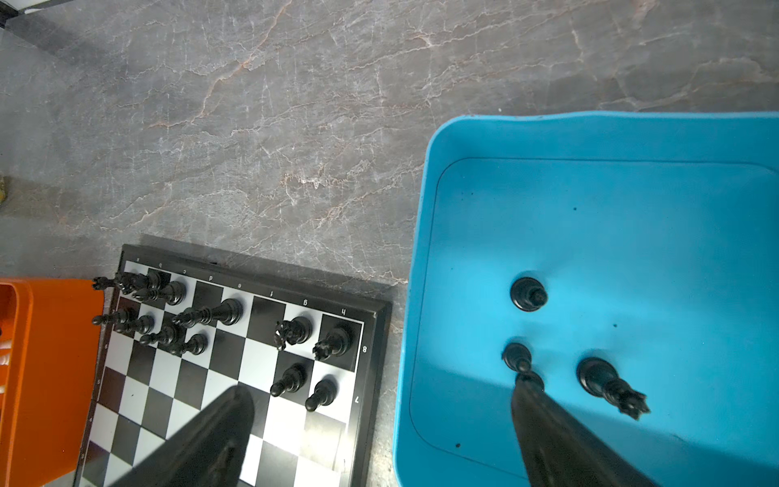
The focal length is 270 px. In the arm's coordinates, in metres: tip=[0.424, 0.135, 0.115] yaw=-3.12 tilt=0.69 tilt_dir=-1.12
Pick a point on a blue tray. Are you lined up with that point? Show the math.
Blue tray: pixel (590, 135)
Where the gripper would land if lowered vertically: (407, 363)
Gap right in the picture ≈ 0.094 m
Gap up in the picture ≈ 0.107 m
Picture right, in the arm's axes = (cos(yaw), sin(yaw)) = (cos(-3.12), sin(-3.12)) = (-1.000, -0.022)
Picture up, in the arm's axes = (-sin(yaw), cos(yaw)) = (0.022, -1.000)
Move = gap right × picture right + gap up × picture up = 0.094 × (-1.000, -0.022) + 0.107 × (0.022, -1.000) = (-0.092, -0.109) m
Target = tip + move = (0.424, 0.135) + (-0.092, -0.109) = (0.332, 0.026) m
Distance to move = √((-0.092)² + (-0.109)²) = 0.143 m
Lined up (within 0.02 m)? 0.143 ≥ 0.02, so no
